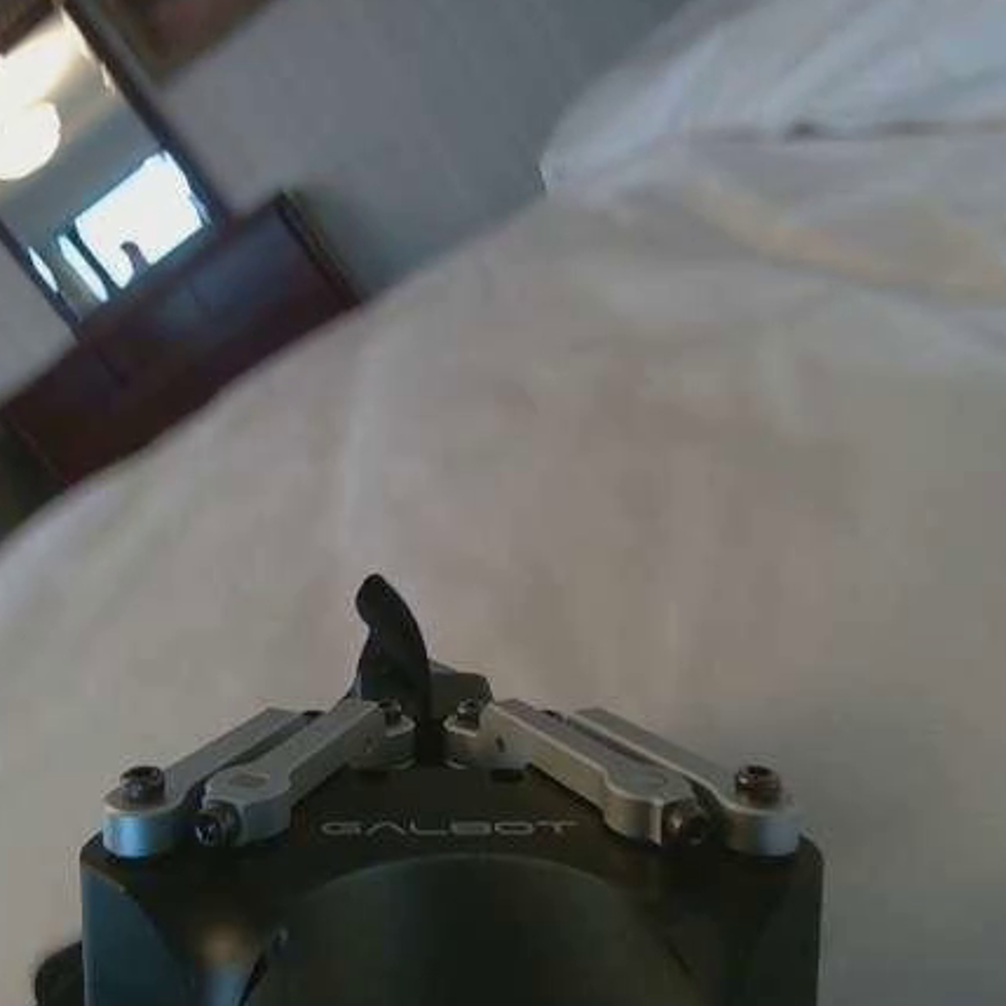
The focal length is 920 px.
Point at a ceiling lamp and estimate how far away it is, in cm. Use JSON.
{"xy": [19, 144], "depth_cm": 309.1}
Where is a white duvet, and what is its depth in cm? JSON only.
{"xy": [739, 453], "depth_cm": 32.8}
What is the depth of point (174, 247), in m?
3.20
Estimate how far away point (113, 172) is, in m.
3.13
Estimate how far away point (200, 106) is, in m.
3.08
